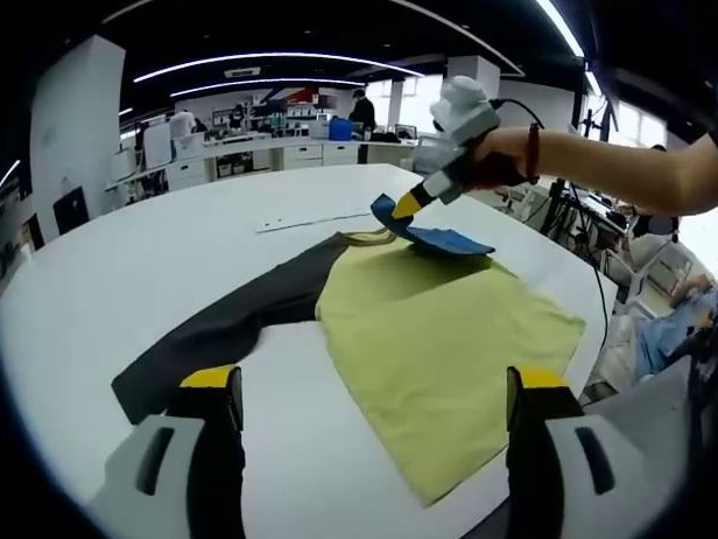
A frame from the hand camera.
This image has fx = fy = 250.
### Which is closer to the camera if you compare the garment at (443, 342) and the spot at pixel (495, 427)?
spot at pixel (495, 427)

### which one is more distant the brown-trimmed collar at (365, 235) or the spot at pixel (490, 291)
brown-trimmed collar at (365, 235)

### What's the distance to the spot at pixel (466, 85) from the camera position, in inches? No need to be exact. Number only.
7

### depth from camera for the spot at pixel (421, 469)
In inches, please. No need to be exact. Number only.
6

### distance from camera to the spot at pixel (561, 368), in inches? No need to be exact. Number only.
9

